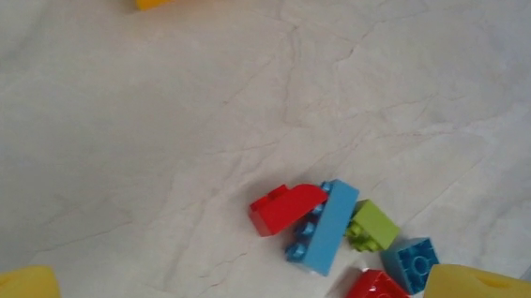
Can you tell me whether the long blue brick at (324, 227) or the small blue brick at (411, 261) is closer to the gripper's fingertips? the long blue brick
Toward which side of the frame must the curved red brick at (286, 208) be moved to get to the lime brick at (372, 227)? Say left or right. right
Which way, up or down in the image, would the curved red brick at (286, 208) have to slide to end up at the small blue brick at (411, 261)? down
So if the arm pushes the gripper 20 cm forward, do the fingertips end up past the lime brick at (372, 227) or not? yep
